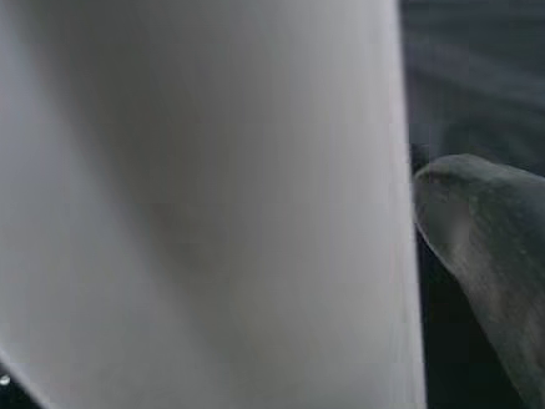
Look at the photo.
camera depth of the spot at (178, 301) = 6.0 cm.
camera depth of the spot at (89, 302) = 6.0 cm.
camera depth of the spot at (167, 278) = 5.8 cm.
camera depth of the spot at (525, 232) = 7.1 cm.
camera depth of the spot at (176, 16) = 4.3 cm.
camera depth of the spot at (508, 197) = 7.6 cm.
